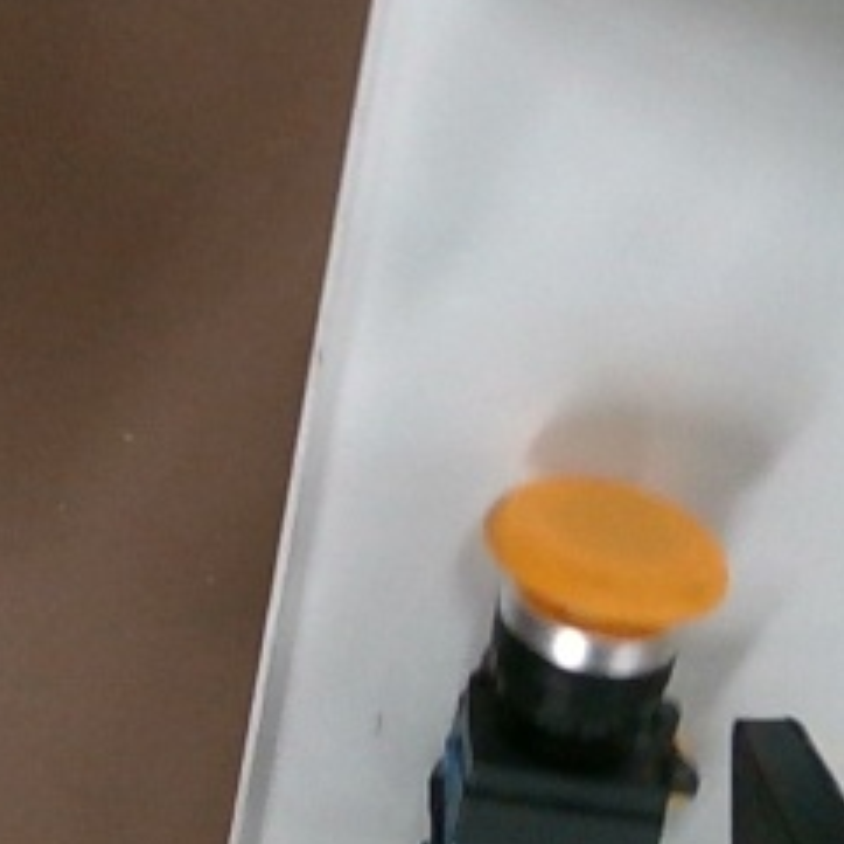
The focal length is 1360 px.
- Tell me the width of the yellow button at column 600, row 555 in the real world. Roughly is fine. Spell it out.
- four centimetres
